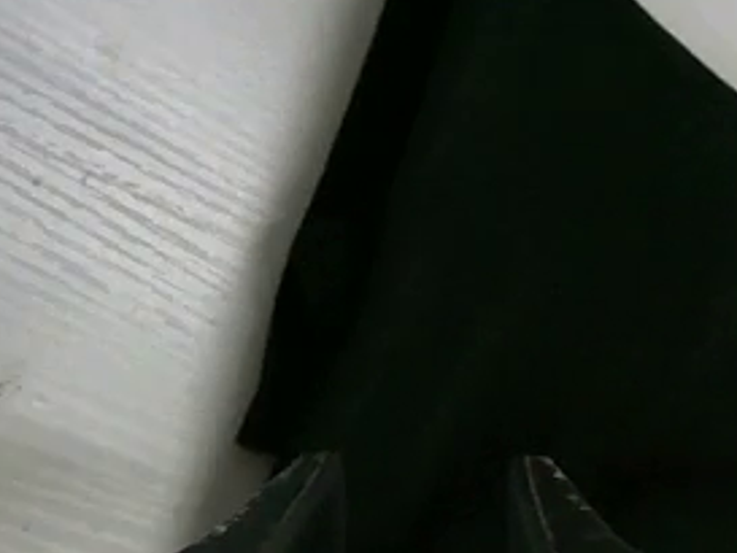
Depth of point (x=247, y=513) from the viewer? 11.7cm
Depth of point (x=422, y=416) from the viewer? 21.5cm
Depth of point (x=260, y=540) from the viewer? 10.8cm
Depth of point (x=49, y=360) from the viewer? 17.5cm
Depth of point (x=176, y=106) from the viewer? 18.7cm
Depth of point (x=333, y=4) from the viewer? 20.6cm
